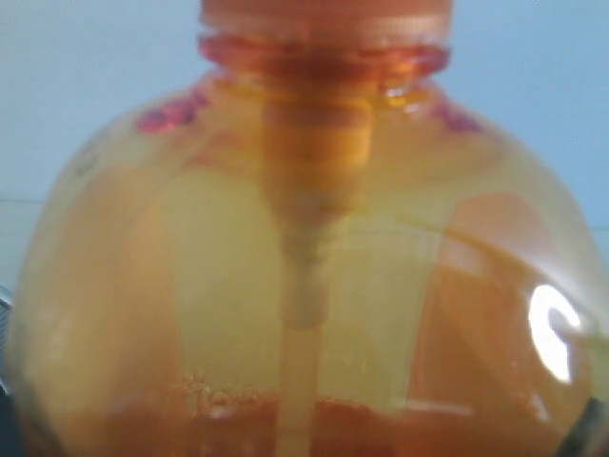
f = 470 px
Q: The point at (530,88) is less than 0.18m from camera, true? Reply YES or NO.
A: NO
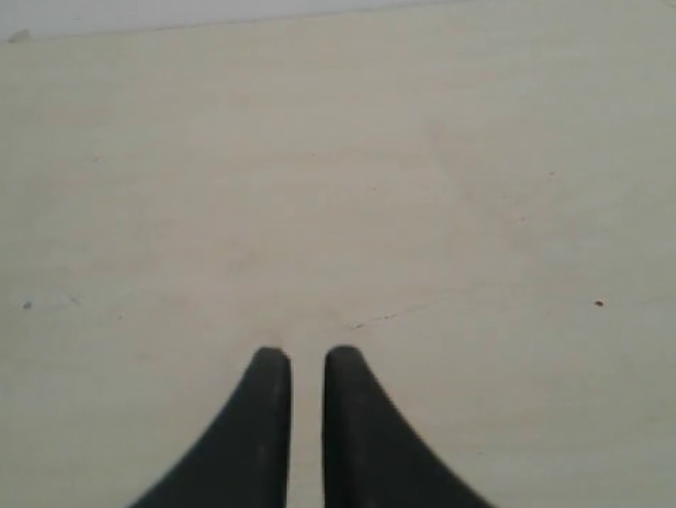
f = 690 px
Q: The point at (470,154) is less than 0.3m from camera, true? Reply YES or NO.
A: NO
